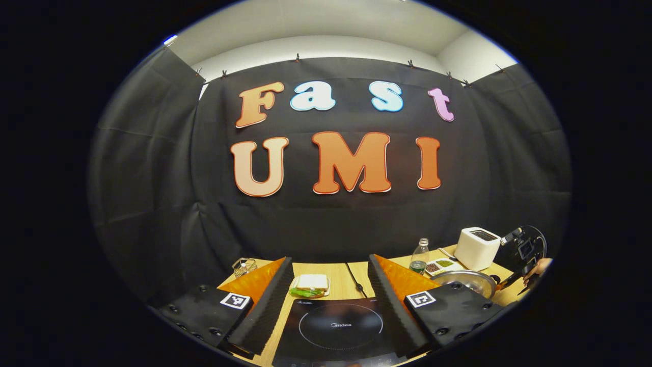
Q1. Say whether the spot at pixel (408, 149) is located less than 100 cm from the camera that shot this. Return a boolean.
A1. True

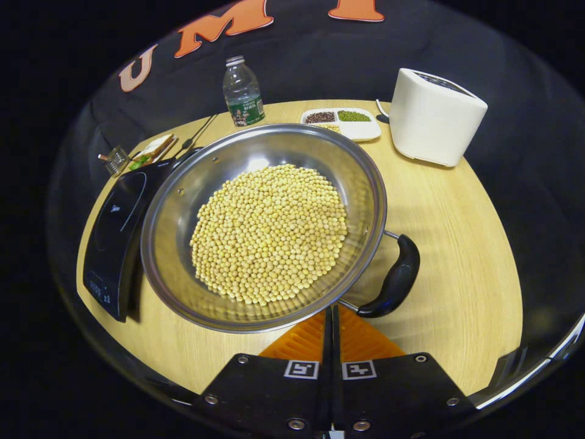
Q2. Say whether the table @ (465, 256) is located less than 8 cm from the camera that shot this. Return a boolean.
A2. False

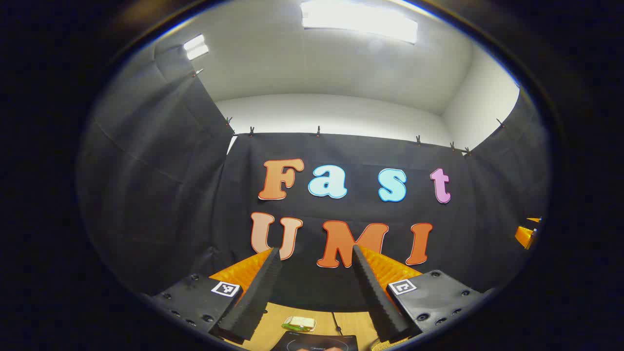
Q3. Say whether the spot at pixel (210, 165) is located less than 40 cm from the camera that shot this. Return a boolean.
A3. False

